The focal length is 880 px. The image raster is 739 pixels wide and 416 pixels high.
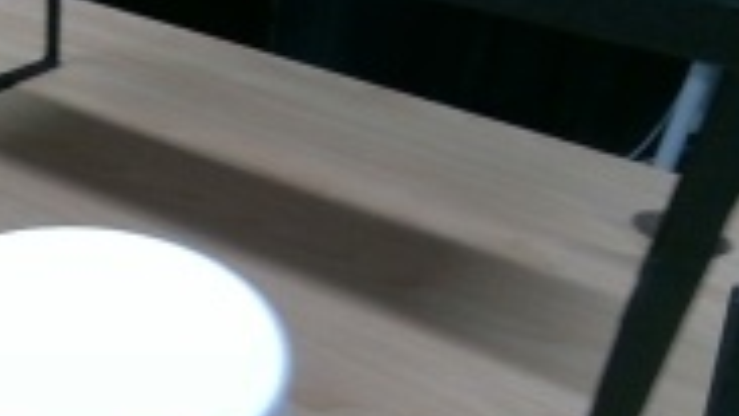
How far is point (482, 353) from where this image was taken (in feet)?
1.001

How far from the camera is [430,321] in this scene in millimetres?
316

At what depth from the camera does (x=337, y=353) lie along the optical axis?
0.288 meters

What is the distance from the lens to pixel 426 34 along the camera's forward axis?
84.53 inches

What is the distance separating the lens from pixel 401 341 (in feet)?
0.988

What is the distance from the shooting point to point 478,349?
0.308m

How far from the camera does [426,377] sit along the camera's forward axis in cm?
28.6

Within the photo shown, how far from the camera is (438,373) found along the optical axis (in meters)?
0.291

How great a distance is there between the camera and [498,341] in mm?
314
